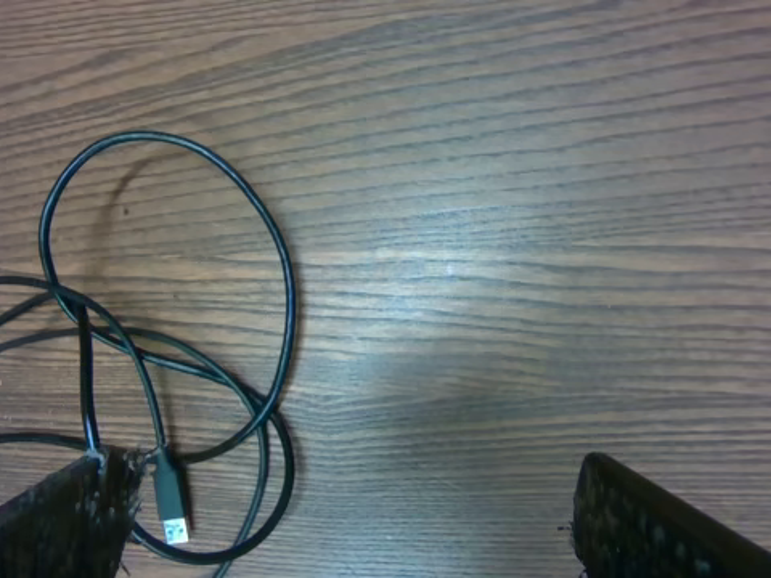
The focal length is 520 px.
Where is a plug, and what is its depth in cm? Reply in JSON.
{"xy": [167, 476], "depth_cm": 26.5}
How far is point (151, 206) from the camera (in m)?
0.282
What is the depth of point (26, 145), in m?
0.297
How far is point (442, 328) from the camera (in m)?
0.254
